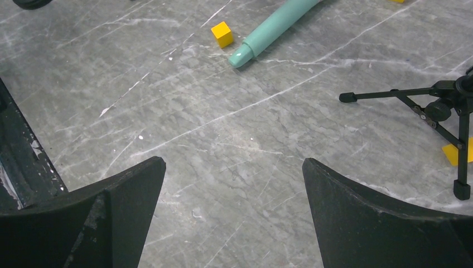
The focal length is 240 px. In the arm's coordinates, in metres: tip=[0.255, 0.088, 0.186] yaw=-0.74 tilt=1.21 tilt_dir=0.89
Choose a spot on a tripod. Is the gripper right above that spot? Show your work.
Tripod: pixel (452, 91)
Going straight down, the gripper lands at: (259, 192)
Error right in the picture: about 0.203 m
Error up in the picture: about 0.086 m
Picture right, in the arm's axes = (cos(yaw), sin(yaw)) = (cos(-0.74), sin(-0.74)) = (0.738, -0.674)
Picture up, in the arm's axes = (-sin(yaw), cos(yaw)) = (0.674, 0.738)
Move = error right * picture right + error up * picture up = 0.203 * (0.738, -0.674) + 0.086 * (0.674, 0.738) = (0.208, -0.073) m
Goal = tip + move = (0.255, 0.088) + (0.208, -0.073) = (0.463, 0.015) m
Length of the move = sqrt(0.208^2 + (-0.073)^2) = 0.220 m
Lined up (within 0.02 m)? 0.220 >= 0.02, so no
